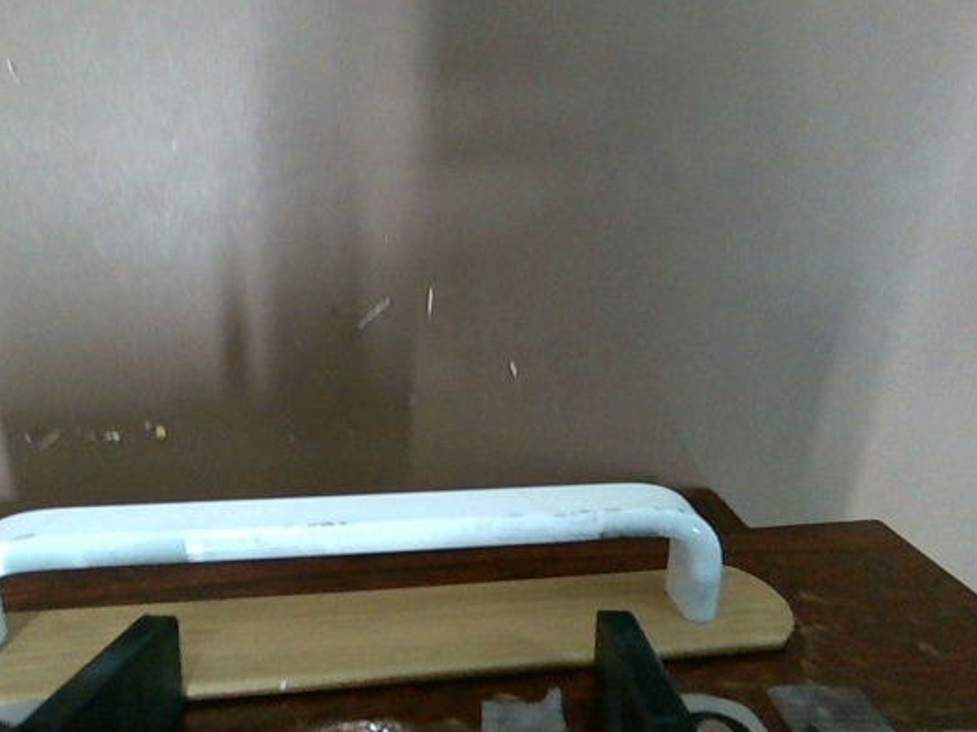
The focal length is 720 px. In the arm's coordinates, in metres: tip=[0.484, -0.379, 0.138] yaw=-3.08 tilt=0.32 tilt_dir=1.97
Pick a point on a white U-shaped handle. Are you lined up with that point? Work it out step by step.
White U-shaped handle: at (325, 533)
Going straight down, the gripper lands at: (366, 378)
Error right in the picture ≈ -0.013 m
Error up in the picture ≈ 0.019 m, after correcting for the viewing angle (in raw pixels, the point is below the landing spot)
Picture right, in the arm's axes = (cos(yaw), sin(yaw)) = (cos(-3.08), sin(-3.08)) = (-0.998, -0.062)
Picture up, in the arm's axes = (-sin(yaw), cos(yaw)) = (0.062, -0.998)
Move = error right * picture right + error up * picture up = -0.013 * (-0.998, -0.062) + 0.019 * (0.062, -0.998) = (0.014, -0.018) m
New position = tip + move = (0.484, -0.379) + (0.014, -0.018) = (0.498, -0.397) m
Length of the move = sqrt(0.014^2 + (-0.018)^2) = 0.023 m
Lined up (within 0.02 m)? 0.023 >= 0.02, so no
